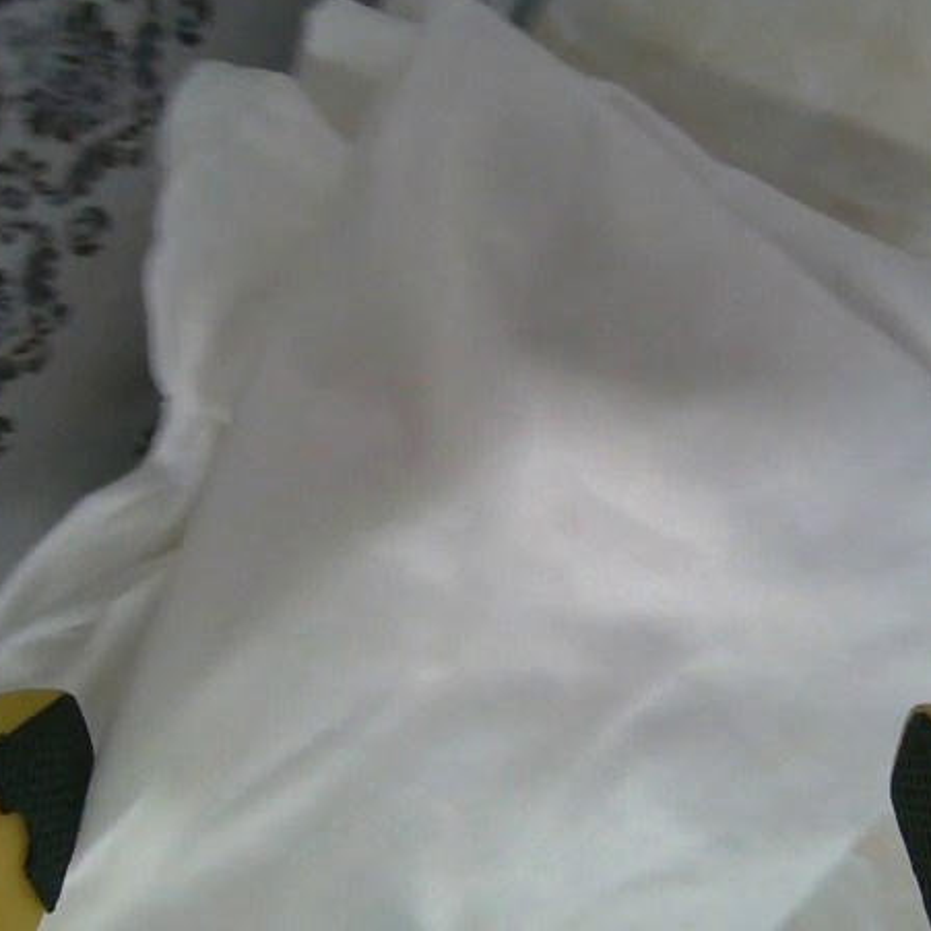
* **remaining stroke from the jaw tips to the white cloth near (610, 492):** 6.8 centimeters
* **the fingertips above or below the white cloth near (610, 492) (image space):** below
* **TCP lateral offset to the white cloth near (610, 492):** right: 2.3 centimeters
